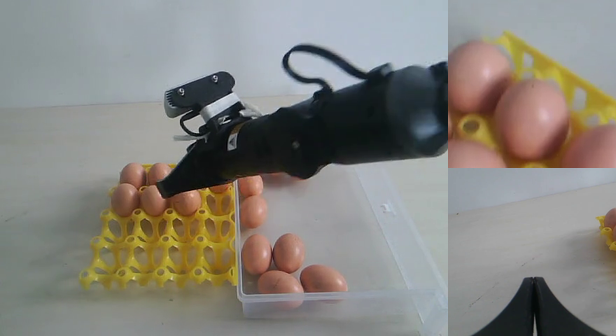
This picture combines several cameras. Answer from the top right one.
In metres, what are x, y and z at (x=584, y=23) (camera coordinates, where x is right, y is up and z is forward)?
(0.041, 0.047, 0.321)

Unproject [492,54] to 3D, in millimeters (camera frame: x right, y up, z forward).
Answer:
(-21, 16, 221)

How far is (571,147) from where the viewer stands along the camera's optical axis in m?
0.198

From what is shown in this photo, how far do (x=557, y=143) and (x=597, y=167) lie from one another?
3.1 centimetres

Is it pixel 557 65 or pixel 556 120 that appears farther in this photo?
pixel 557 65

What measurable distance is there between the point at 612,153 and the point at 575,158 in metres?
0.019

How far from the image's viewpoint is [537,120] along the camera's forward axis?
0.647ft

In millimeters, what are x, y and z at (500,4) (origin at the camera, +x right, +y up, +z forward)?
(-26, 65, 338)

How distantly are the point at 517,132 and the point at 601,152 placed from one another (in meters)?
0.043

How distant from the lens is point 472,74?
0.216 metres

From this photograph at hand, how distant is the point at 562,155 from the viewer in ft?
0.689

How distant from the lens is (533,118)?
0.197m

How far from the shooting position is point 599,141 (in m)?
0.187

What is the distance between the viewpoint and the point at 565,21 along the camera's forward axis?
12.74 inches

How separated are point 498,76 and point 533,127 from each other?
3.9cm

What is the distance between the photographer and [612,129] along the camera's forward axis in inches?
7.42

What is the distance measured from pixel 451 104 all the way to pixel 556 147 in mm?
65

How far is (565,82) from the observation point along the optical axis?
25.8 centimetres

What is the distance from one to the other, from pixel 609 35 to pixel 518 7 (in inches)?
3.05
